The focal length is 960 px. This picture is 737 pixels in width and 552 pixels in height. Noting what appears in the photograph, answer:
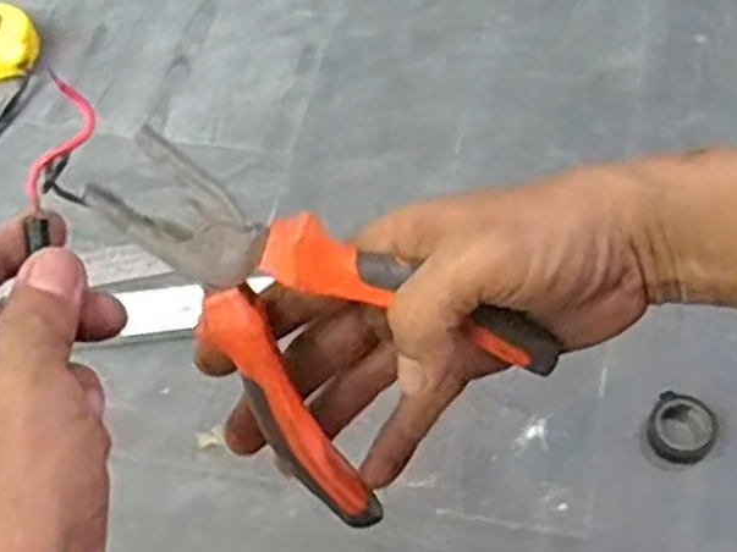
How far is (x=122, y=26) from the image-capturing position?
979 mm

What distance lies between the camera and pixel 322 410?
15.03 inches

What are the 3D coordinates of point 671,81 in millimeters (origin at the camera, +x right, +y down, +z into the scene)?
(280, -180, 880)

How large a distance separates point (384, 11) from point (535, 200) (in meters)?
0.664

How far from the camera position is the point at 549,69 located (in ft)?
2.950

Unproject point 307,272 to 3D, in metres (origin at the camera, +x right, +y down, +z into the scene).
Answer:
(-0.021, -0.001, 0.334)

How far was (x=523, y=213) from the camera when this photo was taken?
0.325m

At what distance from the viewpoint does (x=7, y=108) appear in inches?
37.21

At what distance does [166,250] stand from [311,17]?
0.673 m

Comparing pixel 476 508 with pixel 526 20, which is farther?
pixel 526 20

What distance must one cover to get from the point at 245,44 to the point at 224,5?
62 millimetres

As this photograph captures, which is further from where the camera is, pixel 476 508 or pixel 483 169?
pixel 483 169

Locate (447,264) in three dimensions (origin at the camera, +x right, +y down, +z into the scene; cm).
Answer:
(2.7, -0.4, 32.5)

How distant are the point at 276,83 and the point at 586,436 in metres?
0.445

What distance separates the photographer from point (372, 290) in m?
0.340

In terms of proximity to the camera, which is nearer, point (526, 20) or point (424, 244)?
point (424, 244)

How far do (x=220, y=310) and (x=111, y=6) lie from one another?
0.740m

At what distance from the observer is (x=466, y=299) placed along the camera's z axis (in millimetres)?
324

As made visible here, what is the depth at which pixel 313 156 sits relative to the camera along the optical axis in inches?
34.34

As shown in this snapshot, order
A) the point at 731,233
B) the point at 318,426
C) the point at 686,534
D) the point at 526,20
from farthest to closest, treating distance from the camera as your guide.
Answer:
the point at 526,20 → the point at 686,534 → the point at 318,426 → the point at 731,233

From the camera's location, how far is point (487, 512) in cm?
68.8

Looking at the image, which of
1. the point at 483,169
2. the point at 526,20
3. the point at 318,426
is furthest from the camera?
the point at 526,20

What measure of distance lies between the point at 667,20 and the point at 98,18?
1.846 ft
